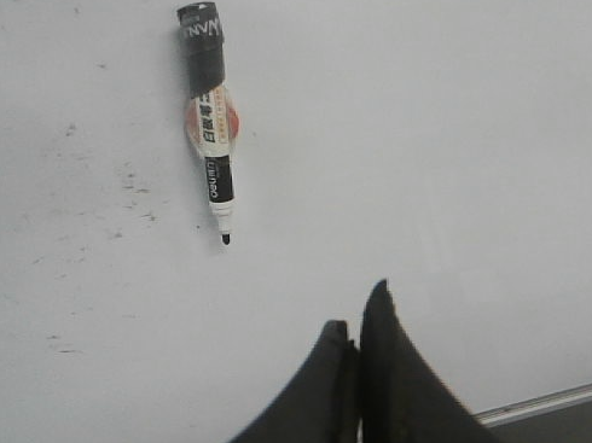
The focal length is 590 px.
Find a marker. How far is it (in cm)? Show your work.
Position in the image: (212, 117)
Edges: (203, 2), (220, 233)
Size in the image = √((220 − 203)² + (233 − 2)²) = 232 px
Actual size ≈ 13.2 cm
Distance from the camera = focal length × actual size ÷ size in the image = 590 × 13.2 ÷ 232 = 33.6 cm
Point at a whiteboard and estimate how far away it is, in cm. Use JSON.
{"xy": [499, 139], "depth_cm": 40.0}
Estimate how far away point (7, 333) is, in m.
0.372
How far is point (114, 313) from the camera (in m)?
0.384
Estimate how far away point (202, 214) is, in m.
0.374
